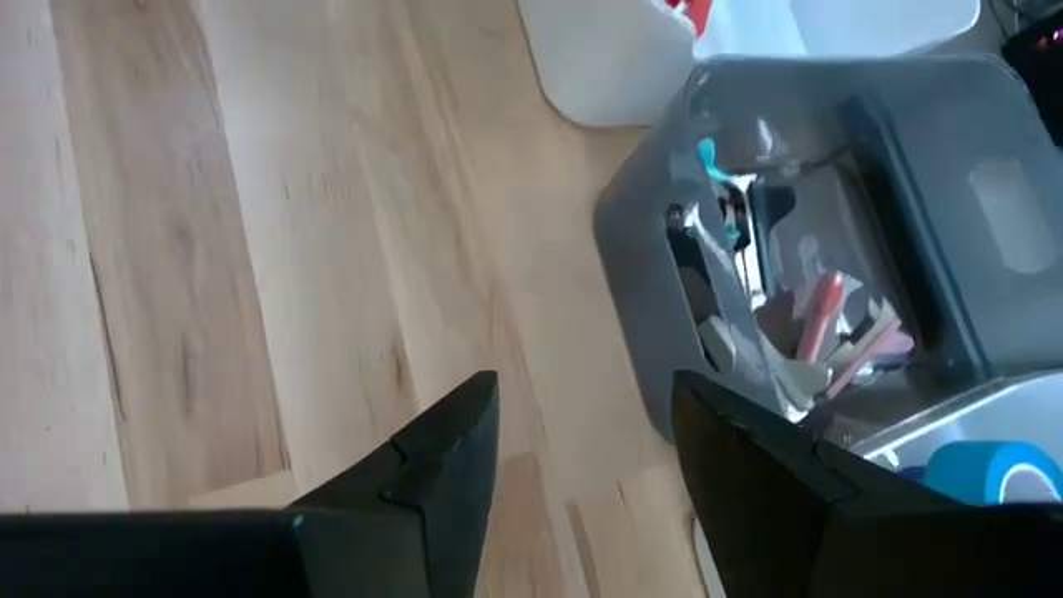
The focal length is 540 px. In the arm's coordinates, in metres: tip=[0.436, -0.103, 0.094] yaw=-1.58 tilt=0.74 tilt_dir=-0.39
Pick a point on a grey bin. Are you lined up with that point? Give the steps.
Grey bin: pixel (980, 183)
Where the gripper would land if lowered vertically: (484, 430)
Gap right in the image ≈ 0.227 m
Gap up in the image ≈ 0.119 m
Image right, in the arm's axes = (cos(yaw), sin(yaw)) = (cos(-1.58), sin(-1.58)) = (-0.009, -1.000)
Image up, in the arm's axes = (-sin(yaw), cos(yaw)) = (1.000, -0.009)
Move = gap right × image right + gap up × image up = 0.227 × (-0.009, -1.000) + 0.119 × (1.000, -0.009) = (0.117, -0.228) m
New position = tip + move = (0.436, -0.103) + (0.117, -0.228) = (0.553, -0.331) m
Distance to move = √(0.117² + (-0.228)²) = 0.256 m
Lined up (within 0.02 m)? 0.256 ≥ 0.02, so no
